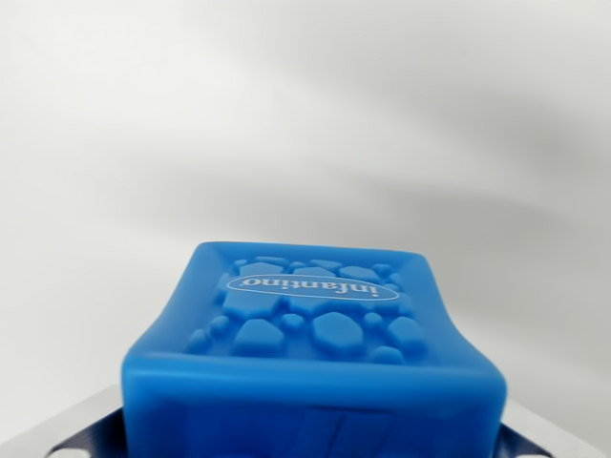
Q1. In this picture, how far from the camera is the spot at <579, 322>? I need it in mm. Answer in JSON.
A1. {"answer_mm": 249}

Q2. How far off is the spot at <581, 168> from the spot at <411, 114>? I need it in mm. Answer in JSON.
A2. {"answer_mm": 84}

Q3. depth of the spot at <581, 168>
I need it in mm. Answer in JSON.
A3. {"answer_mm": 227}

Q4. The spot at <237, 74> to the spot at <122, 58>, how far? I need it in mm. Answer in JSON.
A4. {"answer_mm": 50}

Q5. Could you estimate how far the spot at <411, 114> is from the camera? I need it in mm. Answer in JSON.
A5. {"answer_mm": 221}

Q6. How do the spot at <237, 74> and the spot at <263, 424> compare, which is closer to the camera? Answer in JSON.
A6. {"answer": "spot at <263, 424>"}

